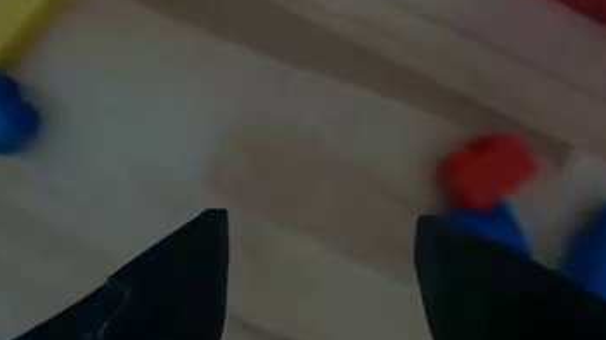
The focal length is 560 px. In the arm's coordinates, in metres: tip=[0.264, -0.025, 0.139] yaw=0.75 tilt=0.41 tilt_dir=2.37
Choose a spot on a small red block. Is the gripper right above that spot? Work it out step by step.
Small red block: pixel (489, 167)
Where the gripper would land: (307, 190)
Gap right in the picture ≈ 0.075 m
Gap up in the picture ≈ 0.011 m
Picture right, in the arm's axes = (cos(yaw), sin(yaw)) = (cos(0.75), sin(0.75)) = (0.732, 0.682)
Picture up, in the arm's axes = (-sin(yaw), cos(yaw)) = (-0.682, 0.732)
Move = gap right * picture right + gap up * picture up = 0.075 * (0.732, 0.682) + 0.011 * (-0.682, 0.732) = (0.047, 0.059) m
New position = tip + move = (0.264, -0.025) + (0.047, 0.059) = (0.311, 0.034) m
Distance to move = sqrt(0.047^2 + 0.059^2) = 0.075 m
Lined up (within 0.02 m)? 0.075 >= 0.02, so no
